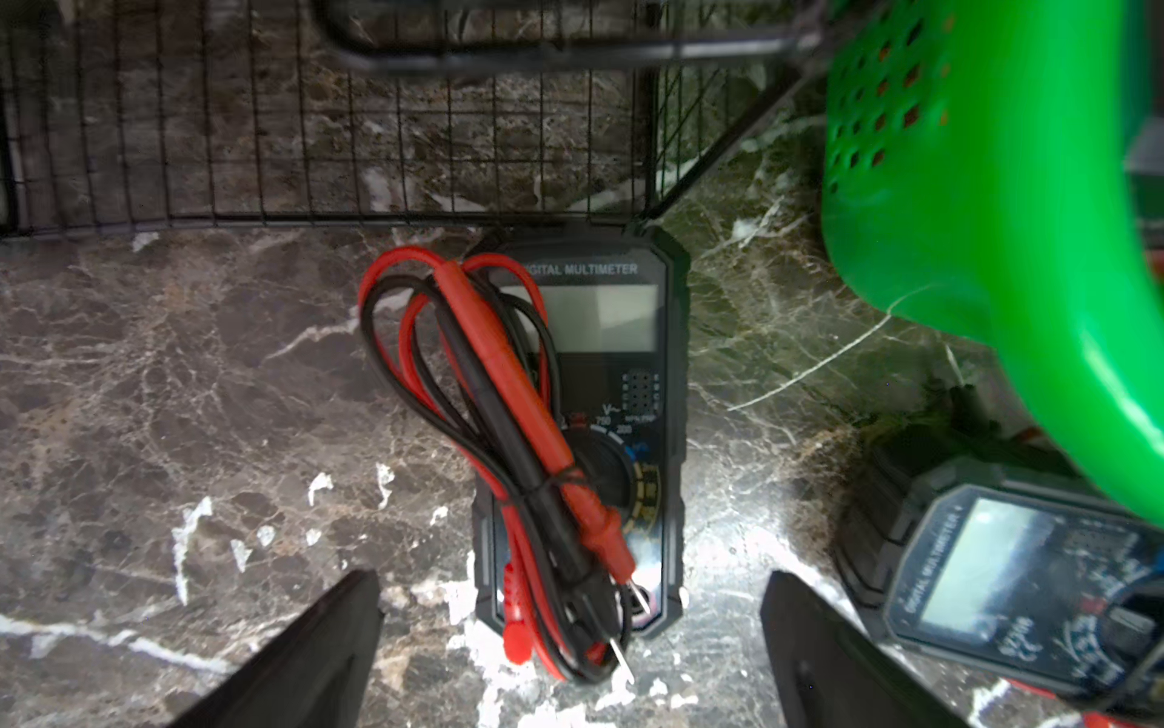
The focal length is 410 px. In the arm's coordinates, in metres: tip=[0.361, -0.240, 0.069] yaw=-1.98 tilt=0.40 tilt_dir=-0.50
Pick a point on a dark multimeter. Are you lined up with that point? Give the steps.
Dark multimeter: at (655, 441)
Where the gripper would land: (568, 582)
Gap right in the image ≈ 0.027 m
Gap up in the image ≈ 0.027 m
Image right, in the arm's axes = (cos(yaw), sin(yaw)) = (cos(-1.98), sin(-1.98)) = (-0.398, -0.917)
Image up, in the arm's axes = (-sin(yaw), cos(yaw)) = (0.917, -0.398)
Move = gap right · image right + gap up · image up = 0.027 · (-0.398, -0.917) + 0.027 · (0.917, -0.398) = (0.014, -0.036) m
Target = tip + move = (0.361, -0.240) + (0.014, -0.036) = (0.375, -0.276) m
Length of the move = √(0.014² + (-0.036)²) = 0.039 m
Lined up (within 0.02 m)? 0.039 ≥ 0.02, so no
